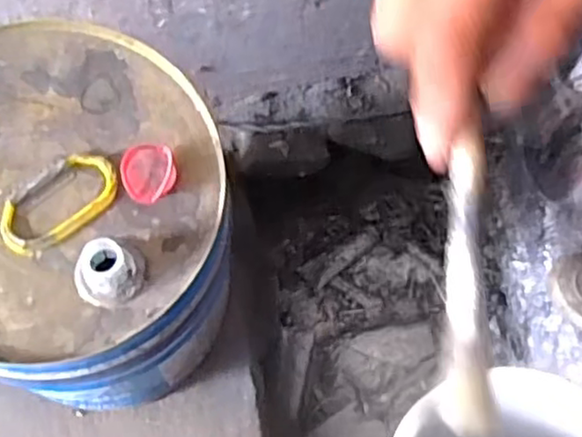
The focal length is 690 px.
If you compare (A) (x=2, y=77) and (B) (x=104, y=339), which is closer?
(B) (x=104, y=339)

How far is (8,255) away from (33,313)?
46 millimetres

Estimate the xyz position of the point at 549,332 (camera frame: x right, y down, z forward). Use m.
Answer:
(0.327, 0.146, 0.885)

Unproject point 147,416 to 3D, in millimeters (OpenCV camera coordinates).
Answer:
(-167, 230, 781)

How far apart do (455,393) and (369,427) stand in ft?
2.487

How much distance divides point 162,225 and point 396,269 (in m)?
0.668

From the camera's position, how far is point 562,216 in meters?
0.864

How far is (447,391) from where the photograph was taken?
26.2 centimetres

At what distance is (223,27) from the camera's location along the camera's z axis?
777mm

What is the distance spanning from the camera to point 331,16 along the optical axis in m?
0.796

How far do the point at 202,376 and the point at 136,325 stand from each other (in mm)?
346

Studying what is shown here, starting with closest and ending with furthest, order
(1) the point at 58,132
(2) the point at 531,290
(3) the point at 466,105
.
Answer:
(3) the point at 466,105
(1) the point at 58,132
(2) the point at 531,290

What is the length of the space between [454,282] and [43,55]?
39.6 centimetres

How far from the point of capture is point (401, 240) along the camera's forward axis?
1.120m

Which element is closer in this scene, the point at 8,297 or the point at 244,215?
the point at 8,297

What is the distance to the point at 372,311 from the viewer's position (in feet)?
3.528

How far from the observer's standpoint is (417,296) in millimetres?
1075

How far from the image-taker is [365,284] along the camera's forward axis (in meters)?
1.104

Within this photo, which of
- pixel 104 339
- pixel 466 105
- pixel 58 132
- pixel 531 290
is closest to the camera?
pixel 466 105

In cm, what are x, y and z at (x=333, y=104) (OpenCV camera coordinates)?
(5.4, -14.8, 93.1)

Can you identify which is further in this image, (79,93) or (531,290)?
(531,290)

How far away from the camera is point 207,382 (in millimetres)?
790

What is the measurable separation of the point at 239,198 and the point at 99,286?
0.508 meters
